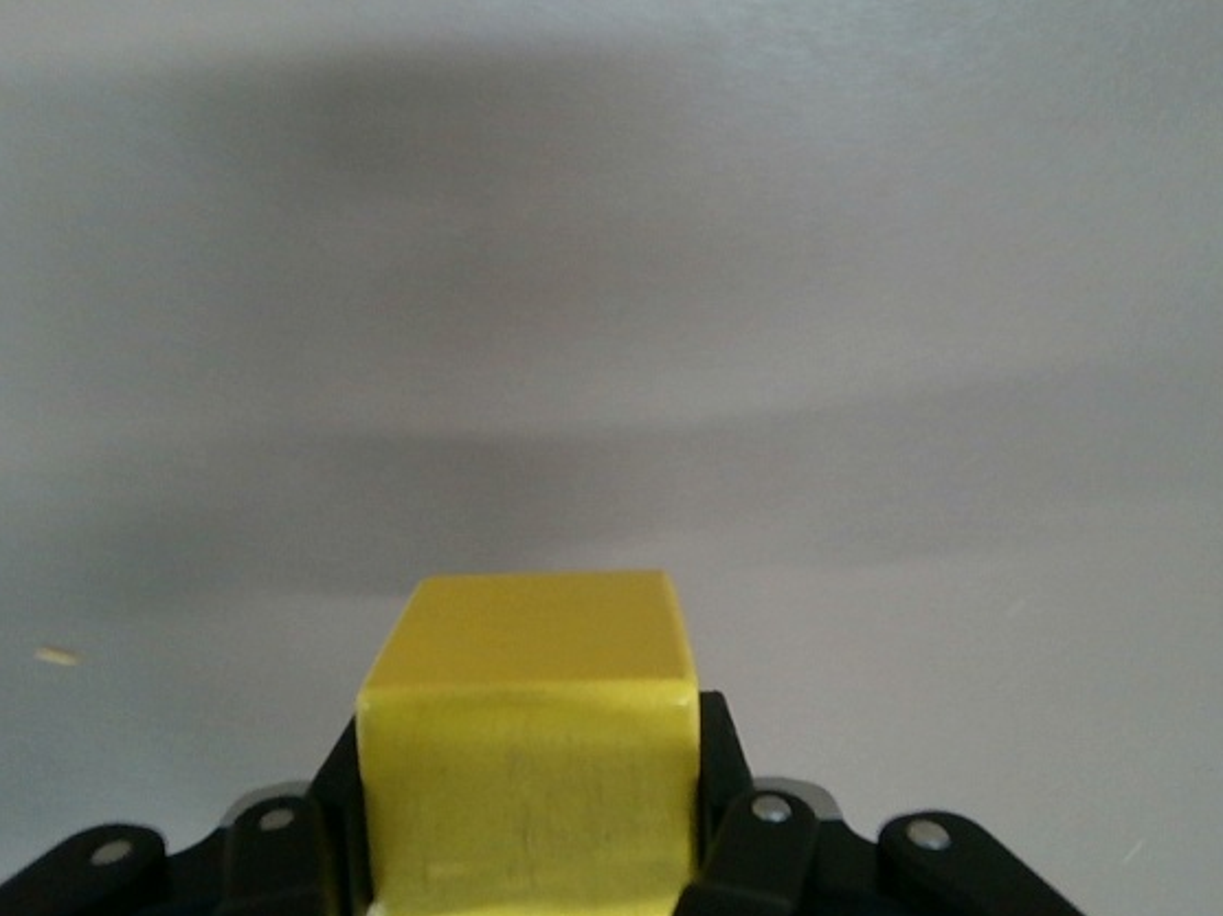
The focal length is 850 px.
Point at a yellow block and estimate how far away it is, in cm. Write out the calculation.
Location: (530, 699)
Opposite edges: (361, 758), (697, 758)
Size in the image = 697 - 361 = 336 px
Real size ≈ 4.9 cm
Distance = focal length * real size / size in the image = 850 * 4.9 / 336 = 12.4 cm
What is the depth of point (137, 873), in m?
0.102
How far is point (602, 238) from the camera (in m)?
0.220
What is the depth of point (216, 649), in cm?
27.2
